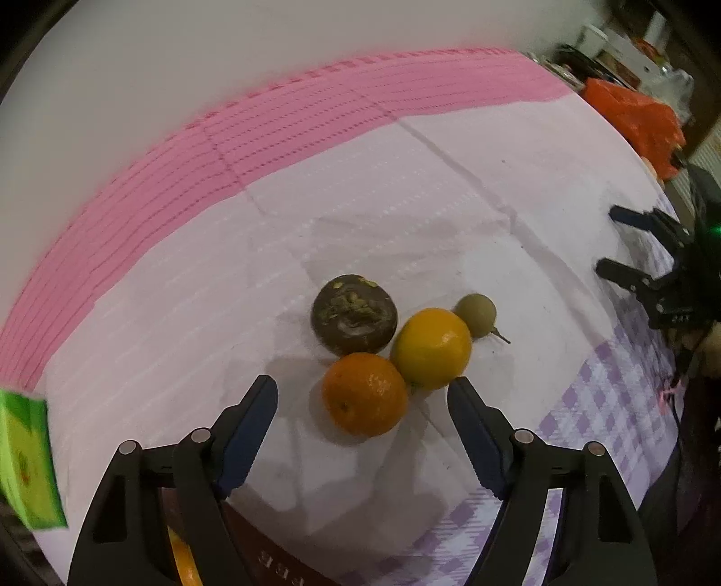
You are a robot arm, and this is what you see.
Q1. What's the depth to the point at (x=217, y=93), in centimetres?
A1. 19.9 centimetres.

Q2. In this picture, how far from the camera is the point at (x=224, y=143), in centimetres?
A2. 19.7 centimetres.

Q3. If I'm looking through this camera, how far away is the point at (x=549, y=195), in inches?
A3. 8.0 inches.

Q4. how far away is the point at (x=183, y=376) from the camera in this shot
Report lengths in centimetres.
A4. 13.5 centimetres.

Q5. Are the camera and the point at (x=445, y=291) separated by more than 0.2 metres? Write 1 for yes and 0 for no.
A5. 0

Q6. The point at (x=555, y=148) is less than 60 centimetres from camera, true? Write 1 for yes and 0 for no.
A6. 1

